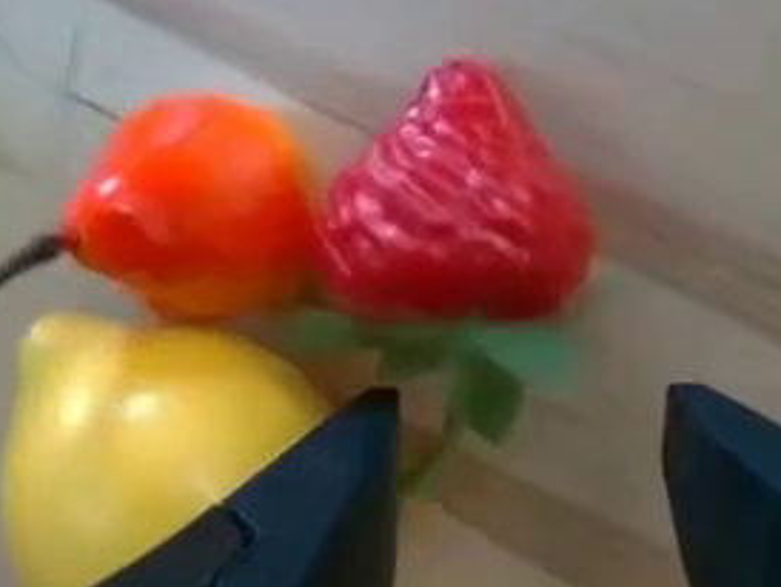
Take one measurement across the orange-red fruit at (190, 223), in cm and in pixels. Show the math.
Physical size ≈ 2.9 cm
Opposite edges: (190, 95), (190, 317)
Apparent size = 317 - 95 = 222 px
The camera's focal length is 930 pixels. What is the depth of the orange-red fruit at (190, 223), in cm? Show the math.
Depth = focal length · physical size / apparent size = 930 · 2.9 / 222 = 12.1 cm
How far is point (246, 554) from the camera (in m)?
0.065
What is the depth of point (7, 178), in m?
0.154
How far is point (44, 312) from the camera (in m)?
0.155
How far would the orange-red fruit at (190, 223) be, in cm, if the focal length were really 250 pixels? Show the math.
Depth = focal length · physical size / apparent size = 250 · 2.9 / 222 = 3.3 cm
